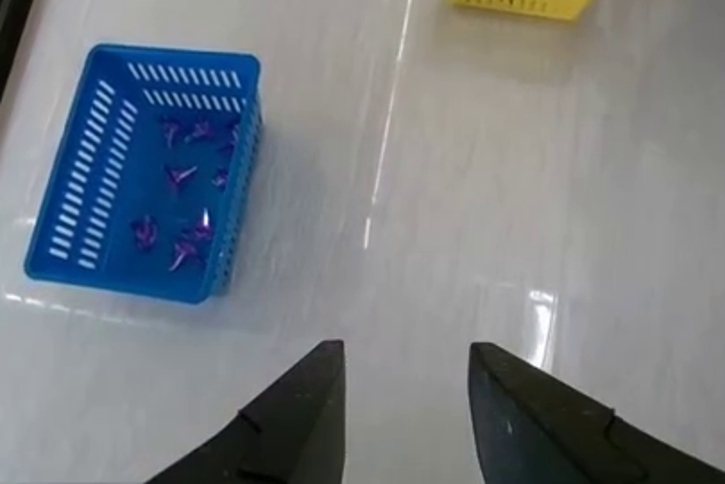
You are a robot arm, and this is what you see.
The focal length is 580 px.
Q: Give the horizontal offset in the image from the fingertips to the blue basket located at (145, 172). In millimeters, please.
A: About 155 millimeters left, I think.
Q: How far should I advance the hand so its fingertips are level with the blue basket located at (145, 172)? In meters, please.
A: 0.297 meters more.
